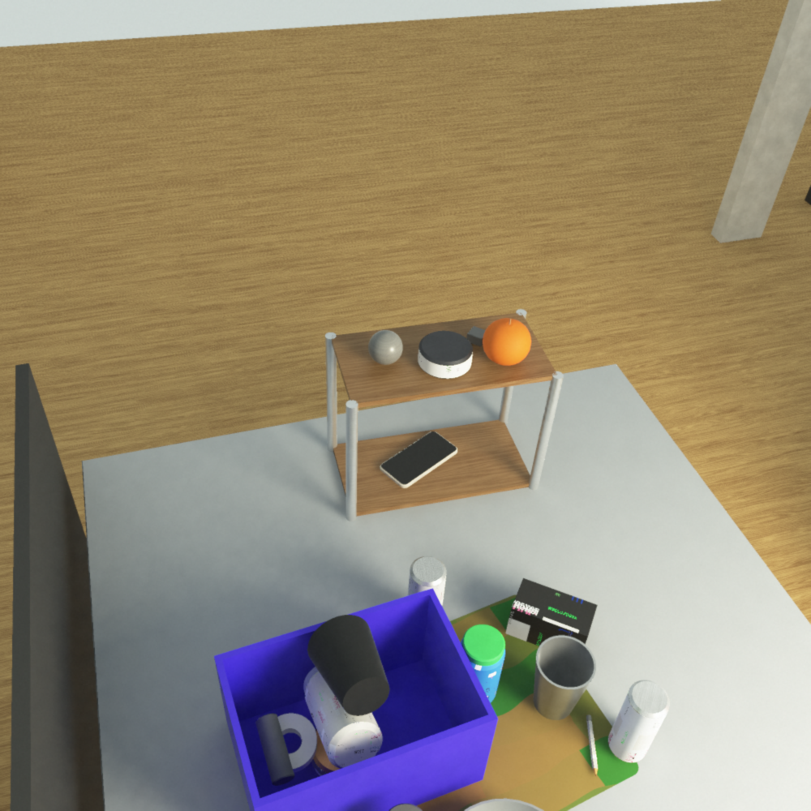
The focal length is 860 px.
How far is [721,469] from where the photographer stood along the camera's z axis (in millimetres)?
2541

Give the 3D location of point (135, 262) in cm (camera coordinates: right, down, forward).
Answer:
(-99.0, -52.5, 317.0)

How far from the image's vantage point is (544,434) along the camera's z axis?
4.749 feet

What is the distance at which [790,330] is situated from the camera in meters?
3.055

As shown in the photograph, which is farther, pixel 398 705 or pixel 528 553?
pixel 528 553

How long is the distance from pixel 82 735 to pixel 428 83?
12.816 ft

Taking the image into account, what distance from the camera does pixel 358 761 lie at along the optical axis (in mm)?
1060

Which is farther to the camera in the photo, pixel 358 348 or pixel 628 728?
pixel 358 348

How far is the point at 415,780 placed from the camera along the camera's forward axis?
1.072 m

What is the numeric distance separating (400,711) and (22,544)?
1.840 ft

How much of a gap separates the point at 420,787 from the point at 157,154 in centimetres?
330.0

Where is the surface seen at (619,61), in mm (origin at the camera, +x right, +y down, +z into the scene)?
(1189, -1916, 4806)

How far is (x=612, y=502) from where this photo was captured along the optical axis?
153.1 cm

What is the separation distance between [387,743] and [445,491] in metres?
0.466

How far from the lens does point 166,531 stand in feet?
4.717

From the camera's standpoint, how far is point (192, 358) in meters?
2.793

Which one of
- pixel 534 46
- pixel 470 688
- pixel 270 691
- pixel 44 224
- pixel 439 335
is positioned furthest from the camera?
pixel 534 46
